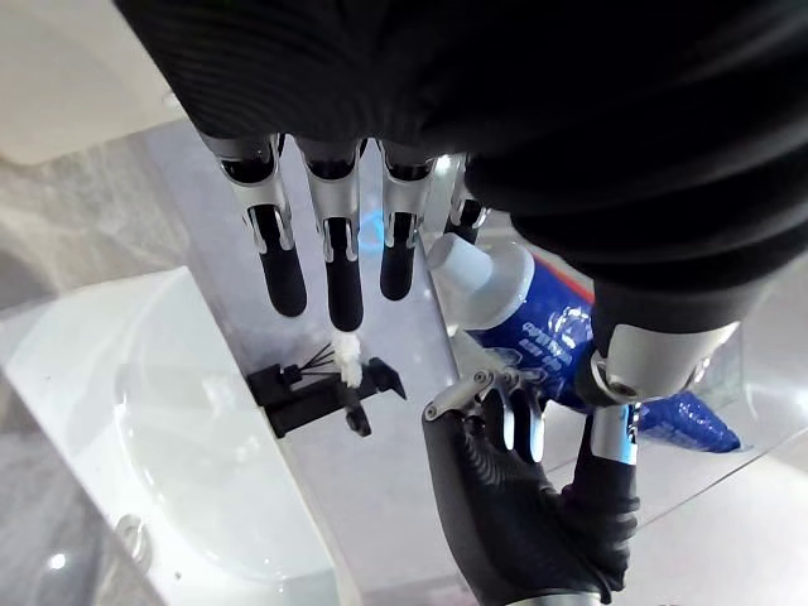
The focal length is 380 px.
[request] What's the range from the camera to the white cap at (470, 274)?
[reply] 15.2 centimeters
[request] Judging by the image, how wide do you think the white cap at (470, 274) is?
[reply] 2.6 centimeters
